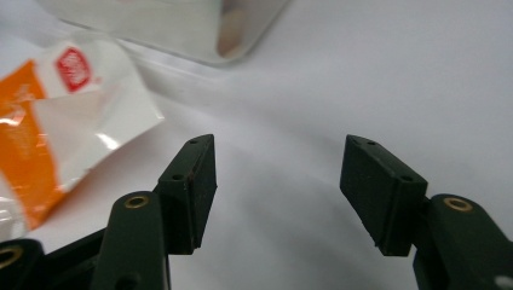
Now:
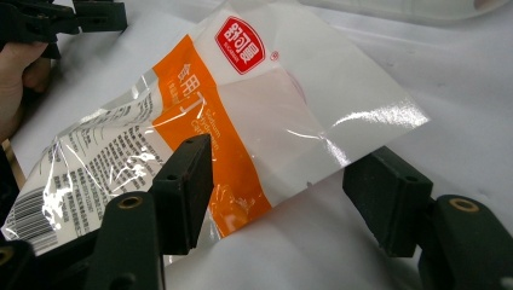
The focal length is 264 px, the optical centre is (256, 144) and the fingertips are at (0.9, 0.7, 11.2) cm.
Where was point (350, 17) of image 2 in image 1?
[165, 56]
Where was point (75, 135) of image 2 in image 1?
out of view
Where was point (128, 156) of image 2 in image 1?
out of view
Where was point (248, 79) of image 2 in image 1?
[69, 96]
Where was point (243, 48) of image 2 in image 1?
[75, 73]
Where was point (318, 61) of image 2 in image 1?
[119, 84]
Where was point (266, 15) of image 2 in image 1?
[94, 48]
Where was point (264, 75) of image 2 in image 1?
[84, 95]
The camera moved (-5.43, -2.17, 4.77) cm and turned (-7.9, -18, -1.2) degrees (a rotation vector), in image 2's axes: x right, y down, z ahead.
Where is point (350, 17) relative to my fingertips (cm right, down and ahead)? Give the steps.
Match in image 1: (165, 56)
Lens distortion: small
With the camera's turn undone = (165, 56) rotated by (7.9, 18, 1.2) degrees = (251, 18)
Parallax in x = 251 - 350 = -99 px
Pixels from centre = 251 - 256 = -5 px
Depth = (focal length * move right - pixels from centre * move ahead) / parallax = (264 * (-5.43) - (-5) * 4.77) / (-99) = (-1433.52 - (-23.85)) / (-99) = -1409.67 / (-99) = 14.2 cm
Right of the camera = (x - centre x) * depth / focal length = (350 - 256) * 14.2 / 264 = 5.1 cm
Down from the camera = (y - centre y) * depth / focal length = (17 - 144) * 14.2 / 264 = -6.8 cm
From the fingertips = (right, down, depth) - fingertips = (5.1, -6.8, 14.2) - (0.9, 0.7, 11.2) = (4.2, -7.5, 3.0) cm
If I closed now, would that point be between the fingertips? no
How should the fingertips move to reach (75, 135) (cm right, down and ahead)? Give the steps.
Match in image 1: out of view, so can't triangulate
Depth: about 14.7 cm
Right of the camera = (x - centre x) * depth / focal length = (75 - 256) * 14.7 / 264 = -10.1 cm
Down from the camera = (y - centre y) * depth / focal length = (135 - 144) * 14.7 / 264 = -0.5 cm
From the fingertips = (right, down, depth) - fingertips = (-10.1, -0.5, 14.7) - (0.9, 0.7, 11.2) = (-11.0, -1.2, 3.5) cm
If I closed now, would that point be between the fingertips? no
